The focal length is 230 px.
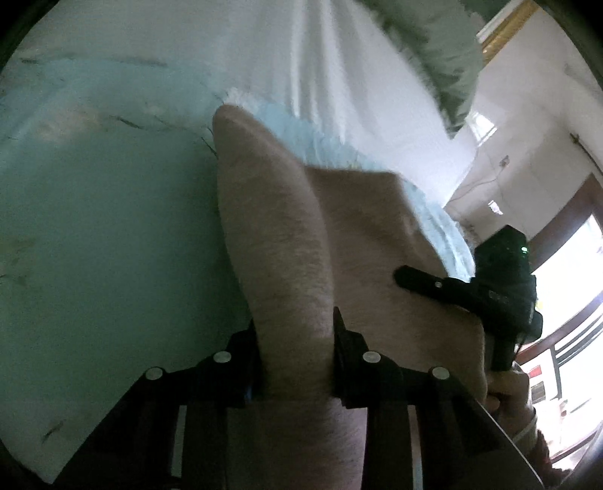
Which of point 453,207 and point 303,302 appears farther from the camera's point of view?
point 453,207

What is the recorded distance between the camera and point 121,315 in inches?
4.20

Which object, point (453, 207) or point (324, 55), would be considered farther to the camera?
point (453, 207)

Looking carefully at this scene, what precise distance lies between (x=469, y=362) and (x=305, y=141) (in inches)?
13.67

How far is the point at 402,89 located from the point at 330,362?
49.2cm

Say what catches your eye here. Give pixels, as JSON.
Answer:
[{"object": "bed", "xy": [94, 207]}, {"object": "pink knit garment", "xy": [339, 234]}]

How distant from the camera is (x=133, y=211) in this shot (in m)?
0.140

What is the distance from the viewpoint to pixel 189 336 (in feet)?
0.421

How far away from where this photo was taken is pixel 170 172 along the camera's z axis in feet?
0.569

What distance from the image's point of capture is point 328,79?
0.995 feet

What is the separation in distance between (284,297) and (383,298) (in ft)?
0.330

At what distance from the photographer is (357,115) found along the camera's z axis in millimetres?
377

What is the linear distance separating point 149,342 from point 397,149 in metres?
0.573

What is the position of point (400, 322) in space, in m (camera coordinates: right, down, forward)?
(0.077, 0.053, 0.156)

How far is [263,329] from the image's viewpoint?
9.3 cm

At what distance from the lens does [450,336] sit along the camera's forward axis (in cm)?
14.2

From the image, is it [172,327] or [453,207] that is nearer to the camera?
[172,327]

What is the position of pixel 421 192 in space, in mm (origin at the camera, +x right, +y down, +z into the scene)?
(356, -169, 587)
